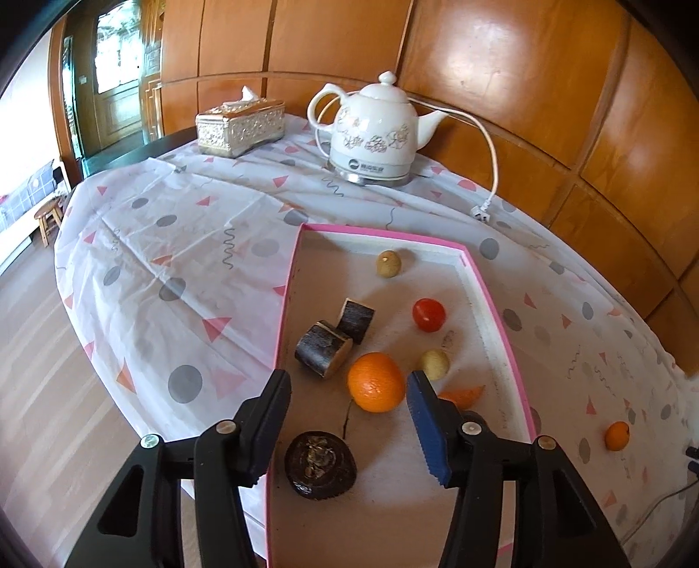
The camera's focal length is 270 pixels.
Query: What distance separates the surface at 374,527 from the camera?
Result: 12.9 centimeters
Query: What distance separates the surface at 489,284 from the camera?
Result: 30.0 centimeters
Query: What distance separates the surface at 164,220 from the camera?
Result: 29.4 centimeters
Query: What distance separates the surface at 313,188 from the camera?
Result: 37.2 centimeters
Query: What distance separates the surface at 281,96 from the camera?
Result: 54.2 centimeters
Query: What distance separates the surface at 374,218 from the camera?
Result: 33.9 centimeters
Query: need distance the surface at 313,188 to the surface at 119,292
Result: 29.8 centimeters
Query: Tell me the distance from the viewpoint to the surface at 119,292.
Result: 20.9 centimeters
